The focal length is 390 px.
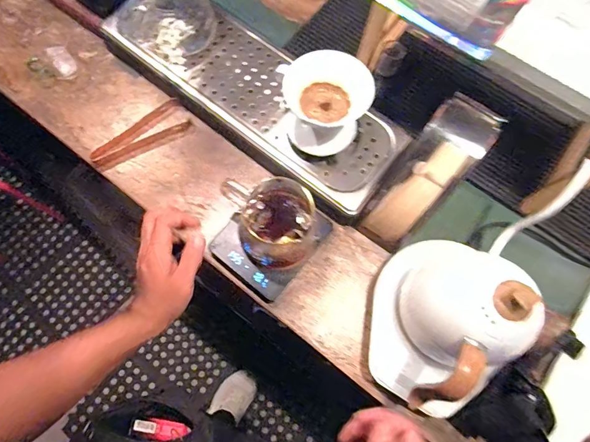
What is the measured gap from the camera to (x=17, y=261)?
1.321 m

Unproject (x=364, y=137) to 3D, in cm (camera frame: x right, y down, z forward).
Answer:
(10.4, -12.7, 59.9)

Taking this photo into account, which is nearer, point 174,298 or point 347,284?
point 174,298

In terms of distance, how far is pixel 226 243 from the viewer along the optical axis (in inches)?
22.00

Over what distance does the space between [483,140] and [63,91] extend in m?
0.647

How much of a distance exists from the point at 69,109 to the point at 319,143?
420mm

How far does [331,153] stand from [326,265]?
167 millimetres

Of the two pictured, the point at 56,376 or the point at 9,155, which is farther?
the point at 9,155

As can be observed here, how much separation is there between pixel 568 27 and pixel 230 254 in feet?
1.590

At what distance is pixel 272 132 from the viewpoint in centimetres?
58.5

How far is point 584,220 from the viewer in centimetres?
62.3

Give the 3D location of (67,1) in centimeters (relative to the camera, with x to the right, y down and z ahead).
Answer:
(-40.4, -39.1, 66.2)

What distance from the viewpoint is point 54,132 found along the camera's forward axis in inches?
24.27

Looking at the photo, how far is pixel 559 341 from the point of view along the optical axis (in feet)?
1.697

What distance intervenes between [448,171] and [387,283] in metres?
0.164

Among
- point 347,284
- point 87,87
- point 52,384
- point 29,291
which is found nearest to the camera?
point 52,384

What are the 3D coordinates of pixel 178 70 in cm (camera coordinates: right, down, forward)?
(-19.0, -24.6, 61.9)

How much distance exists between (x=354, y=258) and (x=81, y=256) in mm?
1131

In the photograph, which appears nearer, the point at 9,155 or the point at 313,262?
the point at 313,262

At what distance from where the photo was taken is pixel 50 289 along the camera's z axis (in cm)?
129.9

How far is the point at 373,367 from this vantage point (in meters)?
0.514

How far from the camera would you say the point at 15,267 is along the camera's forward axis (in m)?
1.311

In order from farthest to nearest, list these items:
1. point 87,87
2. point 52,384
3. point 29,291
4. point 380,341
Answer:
point 29,291 > point 87,87 > point 380,341 > point 52,384
